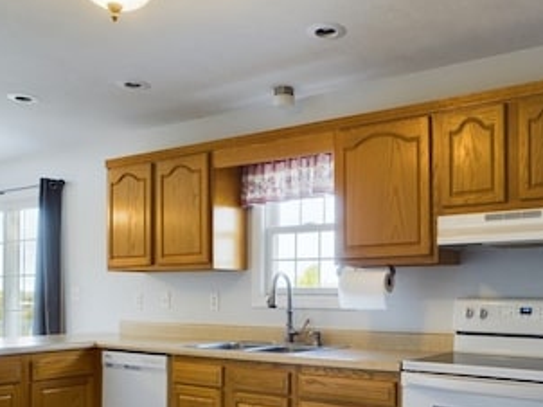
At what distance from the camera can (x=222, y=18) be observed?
2.81 metres

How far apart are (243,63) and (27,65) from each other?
45.5 inches

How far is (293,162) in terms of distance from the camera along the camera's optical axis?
3599 millimetres

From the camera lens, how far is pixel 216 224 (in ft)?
12.4

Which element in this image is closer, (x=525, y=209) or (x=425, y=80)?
(x=525, y=209)

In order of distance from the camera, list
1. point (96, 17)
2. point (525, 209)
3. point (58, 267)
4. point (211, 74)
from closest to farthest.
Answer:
point (525, 209) → point (96, 17) → point (211, 74) → point (58, 267)

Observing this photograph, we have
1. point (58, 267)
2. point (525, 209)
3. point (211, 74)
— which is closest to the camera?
point (525, 209)

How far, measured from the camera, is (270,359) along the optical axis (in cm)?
296

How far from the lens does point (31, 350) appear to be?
11.7 feet

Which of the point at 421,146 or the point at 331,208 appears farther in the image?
the point at 331,208

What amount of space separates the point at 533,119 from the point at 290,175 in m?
1.52

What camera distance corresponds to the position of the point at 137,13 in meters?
2.81

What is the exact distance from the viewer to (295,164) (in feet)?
11.8

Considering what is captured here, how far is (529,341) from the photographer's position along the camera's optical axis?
256cm

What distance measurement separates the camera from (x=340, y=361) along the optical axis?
2.69 m

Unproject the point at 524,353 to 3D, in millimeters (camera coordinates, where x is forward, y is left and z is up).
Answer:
(2563, -1182, -698)

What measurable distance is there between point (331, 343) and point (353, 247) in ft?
2.28

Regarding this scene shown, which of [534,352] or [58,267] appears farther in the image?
[58,267]

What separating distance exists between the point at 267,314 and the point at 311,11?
191cm

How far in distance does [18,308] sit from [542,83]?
199 inches

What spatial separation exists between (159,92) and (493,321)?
241cm

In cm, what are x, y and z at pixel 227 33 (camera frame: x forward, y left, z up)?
(296, 18, 77)

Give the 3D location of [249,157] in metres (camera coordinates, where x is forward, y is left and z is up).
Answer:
(3.61, 0.11, 0.26)
